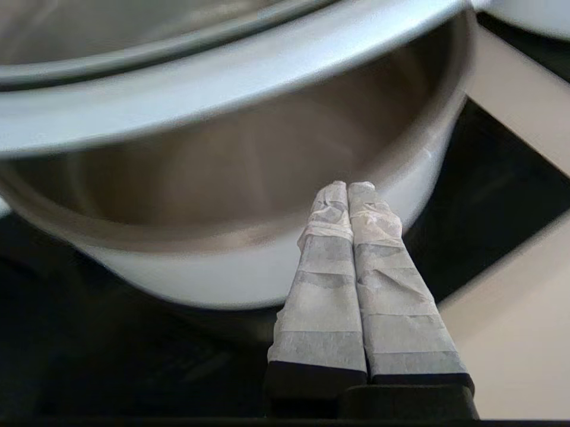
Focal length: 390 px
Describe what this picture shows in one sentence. A gripper with two fingers wrapped in pale tape is in front of an open, round white pot, with a glass lid with a metal rim above it.
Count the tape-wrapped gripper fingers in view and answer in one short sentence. There are two tape-wrapped gripper fingers.
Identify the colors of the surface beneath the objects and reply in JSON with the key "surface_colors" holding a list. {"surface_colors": ["black", "beige"]}
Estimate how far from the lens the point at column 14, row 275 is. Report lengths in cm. 32.4 centimeters.
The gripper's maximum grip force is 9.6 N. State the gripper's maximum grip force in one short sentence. The gripper's maximum grip force is 9.6 N.
